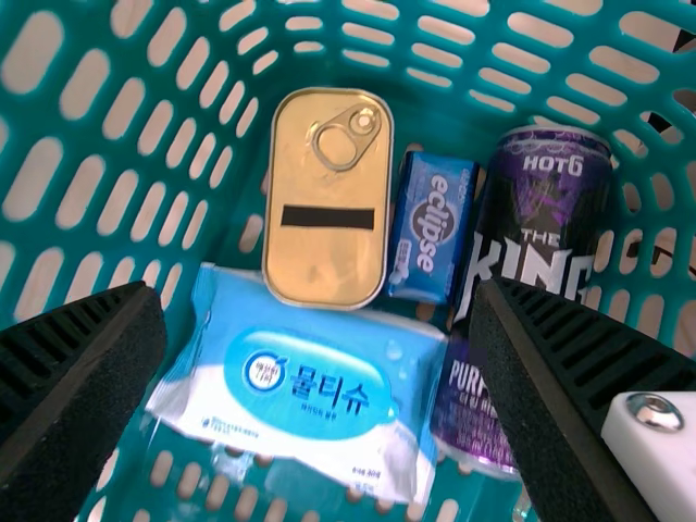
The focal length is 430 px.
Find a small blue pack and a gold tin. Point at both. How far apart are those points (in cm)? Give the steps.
Small blue pack: at (438, 184), depth ≈ 22.2 cm
Gold tin: at (330, 171), depth ≈ 19.8 cm
Difference across the image ≈ 5.6 cm
Depth difference = 22.2 - 19.8 = 2.4 cm
Total distance = sqrt(difference across the image^2 + depth difference^2) = sqrt(5.6^2 + 2.4^2) = 6.1 cm
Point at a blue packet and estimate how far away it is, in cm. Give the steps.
Pixel: (330, 390)
Edges: (286, 455), (332, 311)
Size in pixels = sqrt((332 - 286)^2 + (455 - 311)^2) = 151 px
True size ≈ 6.9 cm
Depth = focal length * true size / size in pixels = 430 * 6.9 / 151 = 19.6 cm
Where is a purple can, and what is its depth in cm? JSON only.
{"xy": [464, 426], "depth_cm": 18.3}
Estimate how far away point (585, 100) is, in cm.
18.6
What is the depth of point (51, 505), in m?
0.070
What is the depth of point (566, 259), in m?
0.183
